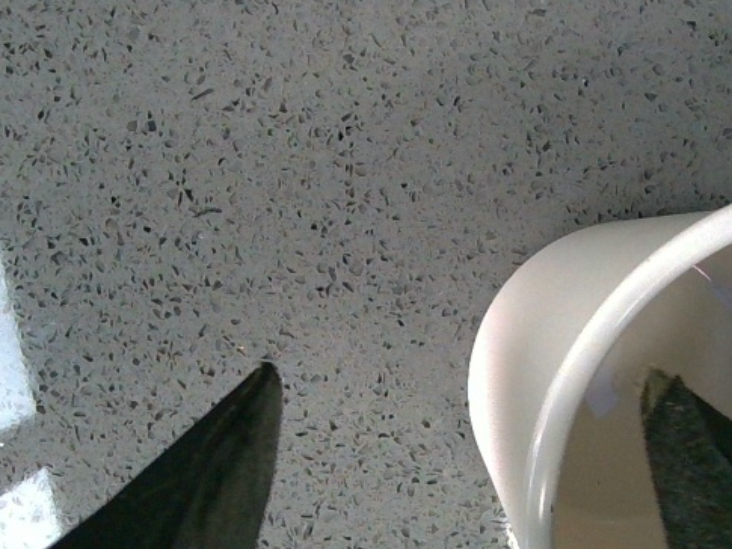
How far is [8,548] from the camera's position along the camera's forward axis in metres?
0.17

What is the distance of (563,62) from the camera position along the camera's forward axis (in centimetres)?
15.6

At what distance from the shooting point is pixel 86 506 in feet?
0.54

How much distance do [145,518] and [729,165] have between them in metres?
0.16

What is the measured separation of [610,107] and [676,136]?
0.02 metres

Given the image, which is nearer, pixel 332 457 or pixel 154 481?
pixel 154 481

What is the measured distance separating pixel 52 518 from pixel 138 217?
0.270ft

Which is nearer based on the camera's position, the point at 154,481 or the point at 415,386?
the point at 154,481

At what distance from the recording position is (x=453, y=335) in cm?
15.9

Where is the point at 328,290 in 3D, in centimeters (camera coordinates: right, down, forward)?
(-1.0, 0.4, 15.9)

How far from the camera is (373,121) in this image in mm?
157

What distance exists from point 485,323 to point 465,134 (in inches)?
1.96

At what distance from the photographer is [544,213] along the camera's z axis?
158mm

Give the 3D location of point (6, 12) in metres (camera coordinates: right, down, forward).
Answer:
(-0.094, -0.068, 0.160)

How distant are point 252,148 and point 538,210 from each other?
0.252 ft

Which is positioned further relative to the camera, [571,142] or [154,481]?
[571,142]

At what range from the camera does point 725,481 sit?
7.5cm

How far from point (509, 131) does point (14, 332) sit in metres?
0.14

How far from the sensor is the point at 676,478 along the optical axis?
0.09m

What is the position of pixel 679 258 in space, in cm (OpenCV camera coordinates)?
(3.9, -0.2, 7.2)

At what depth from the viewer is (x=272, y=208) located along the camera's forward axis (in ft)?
0.52
